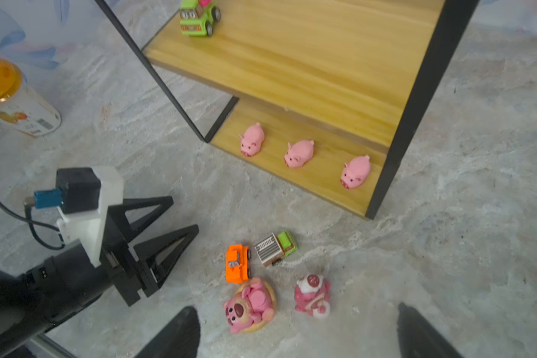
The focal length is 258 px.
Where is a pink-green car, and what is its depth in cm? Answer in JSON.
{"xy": [199, 9], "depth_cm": 26.6}
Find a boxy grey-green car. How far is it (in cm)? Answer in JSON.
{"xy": [275, 249], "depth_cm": 32.1}
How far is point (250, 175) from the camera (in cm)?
41.0
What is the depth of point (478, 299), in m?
0.309
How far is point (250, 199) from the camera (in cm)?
39.3
